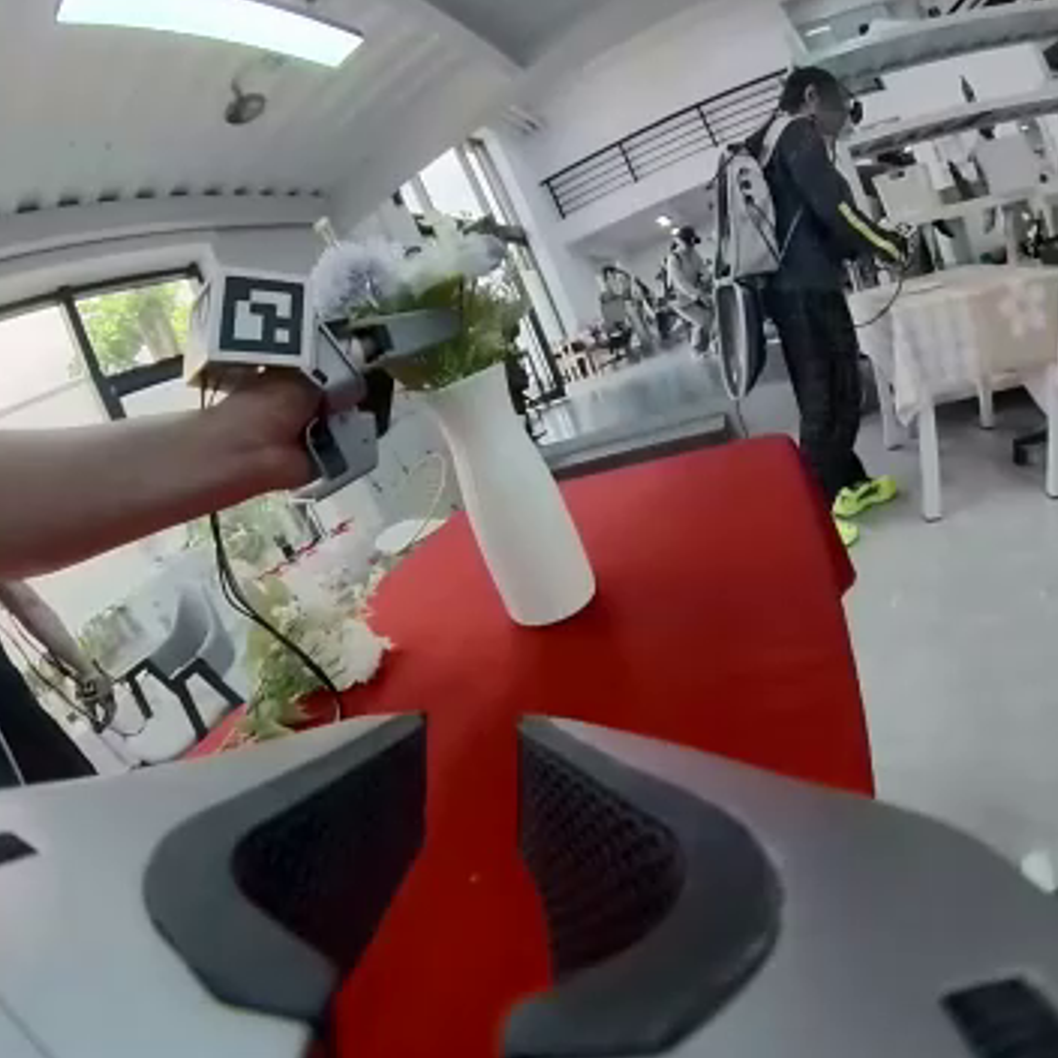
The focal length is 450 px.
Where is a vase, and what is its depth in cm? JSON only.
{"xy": [518, 512], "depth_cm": 38.8}
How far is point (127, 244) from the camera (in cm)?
214.2
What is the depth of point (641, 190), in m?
6.623
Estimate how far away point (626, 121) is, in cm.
604.8
